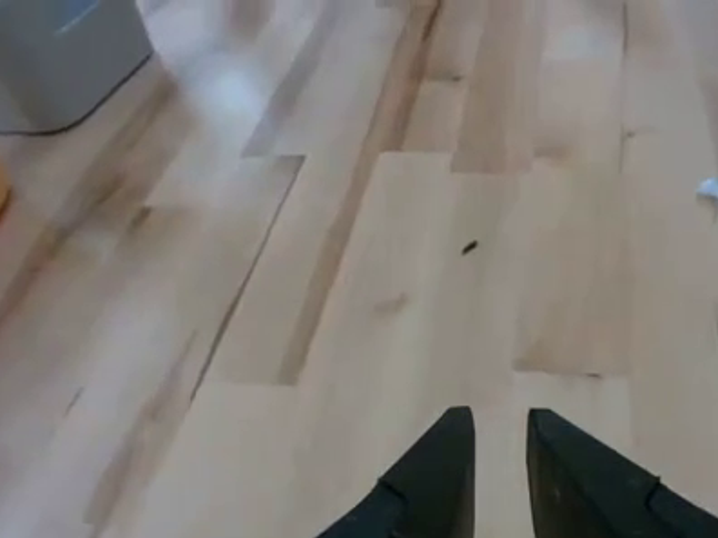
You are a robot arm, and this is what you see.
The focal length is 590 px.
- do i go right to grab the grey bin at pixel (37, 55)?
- no
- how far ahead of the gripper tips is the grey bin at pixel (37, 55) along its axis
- approximately 30.1 centimeters
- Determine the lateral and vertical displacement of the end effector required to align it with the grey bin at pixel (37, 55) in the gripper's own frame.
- left 26.6 centimeters, up 9.4 centimeters
